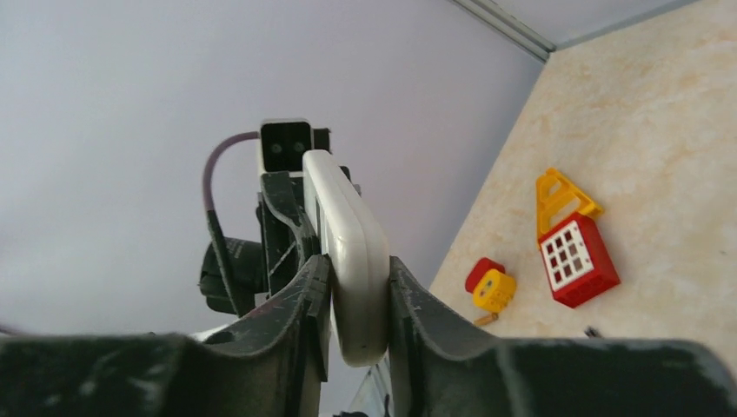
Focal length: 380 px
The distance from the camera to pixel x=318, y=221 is 17.2 centimeters.
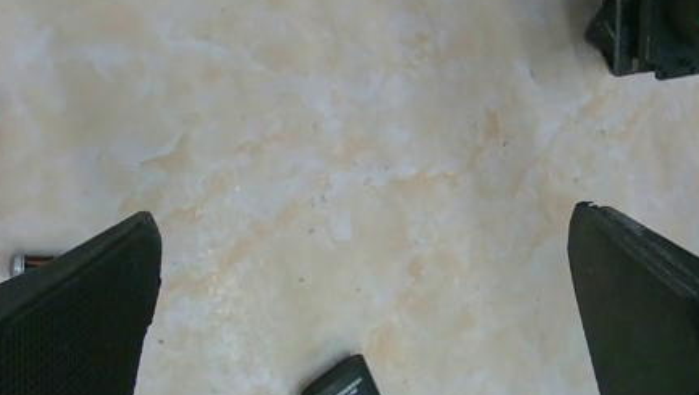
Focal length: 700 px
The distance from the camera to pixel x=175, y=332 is 33.3 centimeters.
